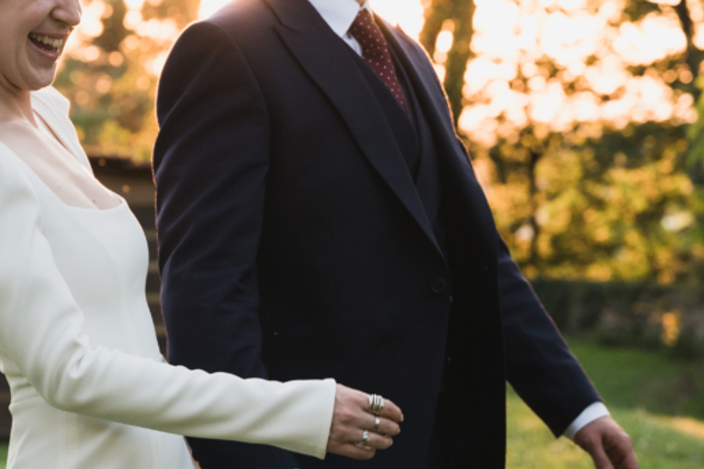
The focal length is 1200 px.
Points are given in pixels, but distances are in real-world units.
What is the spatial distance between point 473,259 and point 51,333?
3.74 ft

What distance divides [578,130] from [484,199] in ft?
90.9

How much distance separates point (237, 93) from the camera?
2351 millimetres

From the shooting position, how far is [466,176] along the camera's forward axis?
8.79 ft

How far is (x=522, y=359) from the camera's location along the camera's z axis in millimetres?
2909

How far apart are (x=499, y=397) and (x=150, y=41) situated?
4641cm

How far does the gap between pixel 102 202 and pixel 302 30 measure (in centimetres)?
67

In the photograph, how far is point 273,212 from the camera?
2390mm

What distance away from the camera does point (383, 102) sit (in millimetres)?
2567

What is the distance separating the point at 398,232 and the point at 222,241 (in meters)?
0.41

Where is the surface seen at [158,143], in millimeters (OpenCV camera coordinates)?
(-398, -186, 2457)

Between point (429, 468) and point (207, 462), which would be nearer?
point (207, 462)

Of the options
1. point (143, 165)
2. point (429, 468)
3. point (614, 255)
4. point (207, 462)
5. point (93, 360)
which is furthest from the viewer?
point (614, 255)

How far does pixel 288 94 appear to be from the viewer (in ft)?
7.94

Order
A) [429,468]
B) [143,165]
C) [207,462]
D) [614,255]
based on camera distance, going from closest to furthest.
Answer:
[207,462] → [429,468] → [143,165] → [614,255]

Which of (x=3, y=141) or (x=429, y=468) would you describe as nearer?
(x=3, y=141)

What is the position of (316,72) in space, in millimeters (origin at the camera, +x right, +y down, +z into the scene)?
(-73, -332, 2458)

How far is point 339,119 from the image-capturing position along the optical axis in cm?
244

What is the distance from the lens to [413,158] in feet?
8.52

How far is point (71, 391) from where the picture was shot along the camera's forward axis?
1.77 metres

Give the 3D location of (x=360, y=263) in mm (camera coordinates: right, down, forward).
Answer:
(16, 57, 2406)

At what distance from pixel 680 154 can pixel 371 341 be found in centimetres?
2330

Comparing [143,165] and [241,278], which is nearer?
[241,278]
